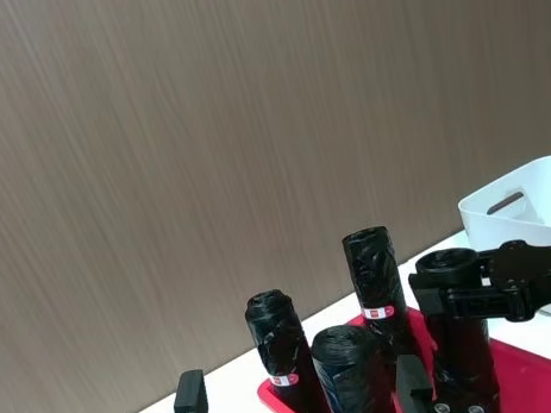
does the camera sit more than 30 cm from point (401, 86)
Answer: Yep
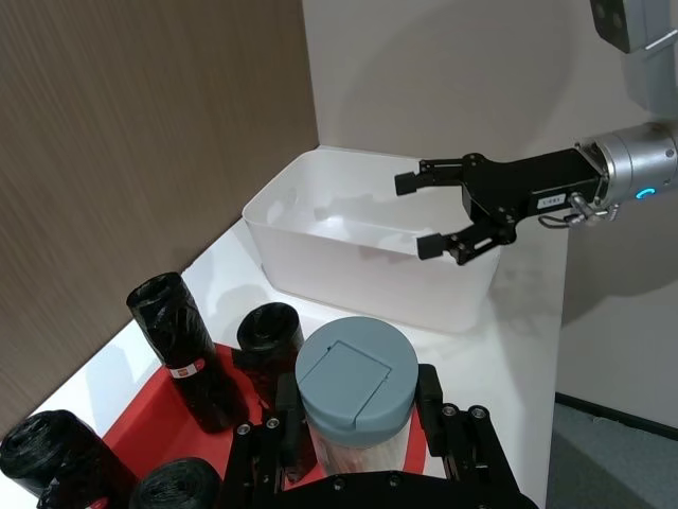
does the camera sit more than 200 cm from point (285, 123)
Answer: Nope
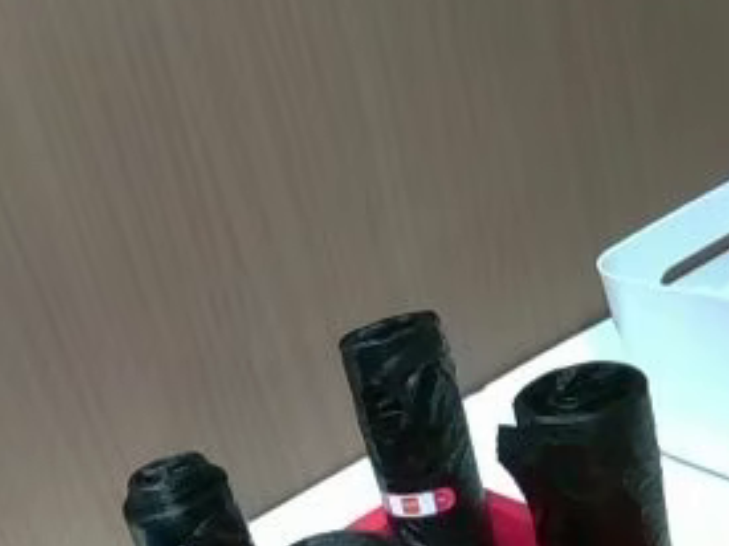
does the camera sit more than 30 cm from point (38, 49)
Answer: Yep
